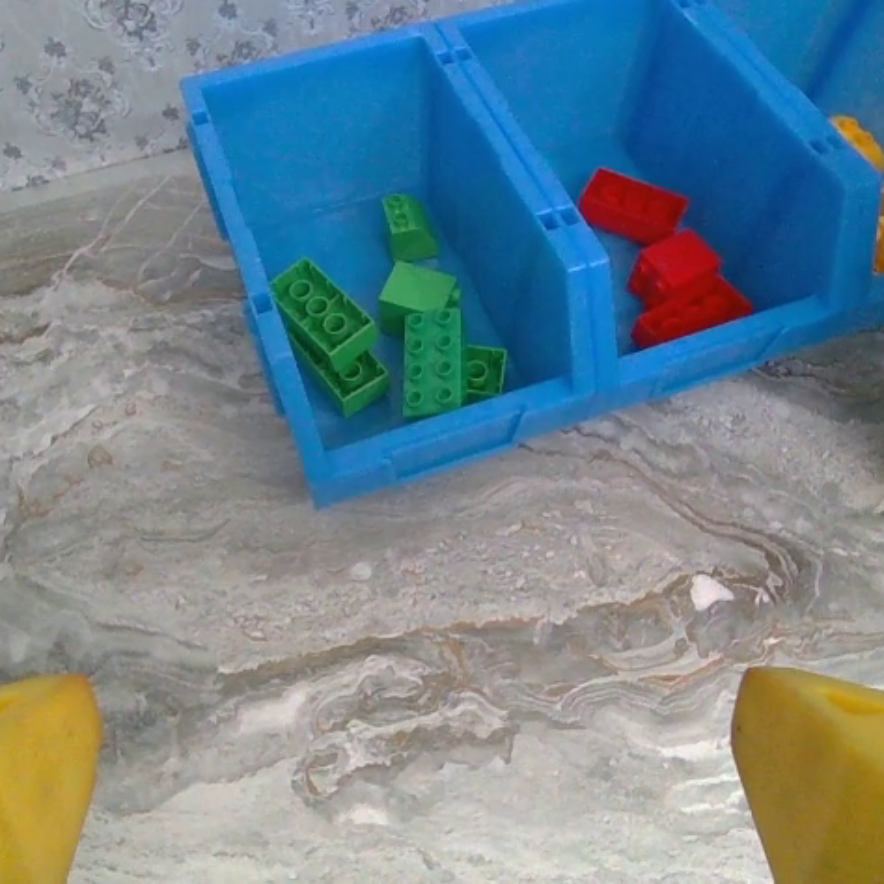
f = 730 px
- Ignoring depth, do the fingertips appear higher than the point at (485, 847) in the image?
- Yes.
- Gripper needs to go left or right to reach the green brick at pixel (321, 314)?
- Left, that's it.
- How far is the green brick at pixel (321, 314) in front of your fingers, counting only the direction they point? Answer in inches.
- Roughly 12.9 in.
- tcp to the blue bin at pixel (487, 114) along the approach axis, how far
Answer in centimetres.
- 35.4 cm in the pointing direction.
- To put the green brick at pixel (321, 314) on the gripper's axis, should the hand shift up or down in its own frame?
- It's down.
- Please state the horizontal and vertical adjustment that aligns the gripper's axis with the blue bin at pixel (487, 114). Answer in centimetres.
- Move 4.0 cm right and 6.0 cm up.
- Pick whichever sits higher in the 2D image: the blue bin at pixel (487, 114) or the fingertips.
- The blue bin at pixel (487, 114) is higher in the 2D image.
